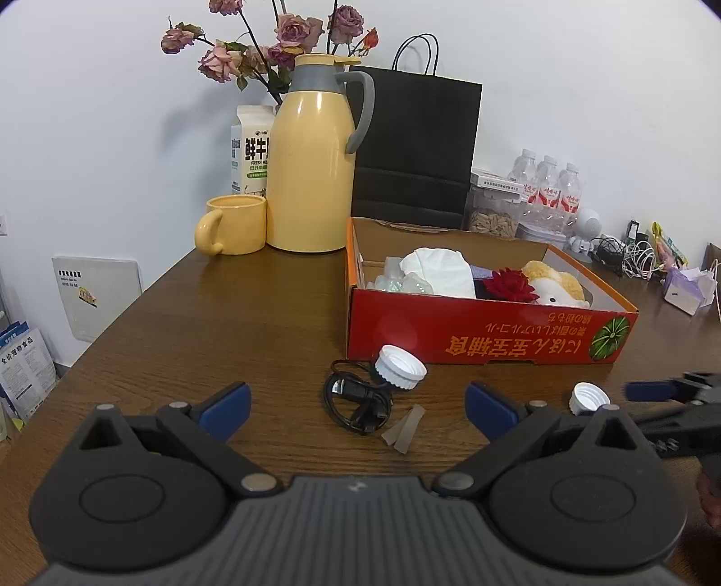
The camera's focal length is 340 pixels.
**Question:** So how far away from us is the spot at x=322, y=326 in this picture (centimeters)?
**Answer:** 34.1 cm

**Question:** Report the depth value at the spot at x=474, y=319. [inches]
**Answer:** 10.7 in

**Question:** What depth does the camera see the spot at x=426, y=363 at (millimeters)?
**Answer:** 298 mm

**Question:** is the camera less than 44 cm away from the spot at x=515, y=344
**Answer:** Yep

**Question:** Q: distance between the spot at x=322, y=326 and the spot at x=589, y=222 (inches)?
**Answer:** 28.1 in

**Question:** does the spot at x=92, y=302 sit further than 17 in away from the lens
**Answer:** Yep

